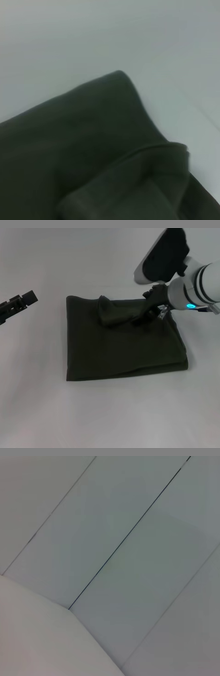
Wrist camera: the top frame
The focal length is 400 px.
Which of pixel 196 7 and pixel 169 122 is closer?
pixel 169 122

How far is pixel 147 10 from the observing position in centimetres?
45.5

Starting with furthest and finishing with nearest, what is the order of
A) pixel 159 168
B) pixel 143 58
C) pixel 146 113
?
pixel 143 58 > pixel 146 113 > pixel 159 168

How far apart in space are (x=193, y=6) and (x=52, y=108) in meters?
0.256

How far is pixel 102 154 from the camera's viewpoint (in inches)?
12.05

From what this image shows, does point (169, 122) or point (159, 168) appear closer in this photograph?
point (159, 168)

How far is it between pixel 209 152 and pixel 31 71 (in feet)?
0.556

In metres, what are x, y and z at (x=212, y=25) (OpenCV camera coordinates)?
(0.120, -0.099, 0.473)

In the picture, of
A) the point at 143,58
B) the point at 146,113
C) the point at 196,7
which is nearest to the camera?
the point at 146,113

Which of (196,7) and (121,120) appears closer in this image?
(121,120)

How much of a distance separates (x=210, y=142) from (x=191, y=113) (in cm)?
3.4

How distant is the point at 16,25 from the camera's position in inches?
14.94

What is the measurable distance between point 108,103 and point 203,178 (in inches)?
3.93

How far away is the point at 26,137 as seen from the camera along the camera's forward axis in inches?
11.56

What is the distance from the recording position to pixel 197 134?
359 millimetres

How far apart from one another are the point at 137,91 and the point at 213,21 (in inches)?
6.71

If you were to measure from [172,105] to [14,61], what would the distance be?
5.82 inches

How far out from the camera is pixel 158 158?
0.994ft

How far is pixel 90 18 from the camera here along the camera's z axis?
416 millimetres

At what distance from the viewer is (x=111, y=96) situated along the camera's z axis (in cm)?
34.5

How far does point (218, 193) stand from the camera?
0.325 metres

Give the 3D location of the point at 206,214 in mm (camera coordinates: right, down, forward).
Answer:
(73, 79, 305)

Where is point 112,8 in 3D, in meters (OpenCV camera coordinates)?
(0.003, -0.109, 0.438)
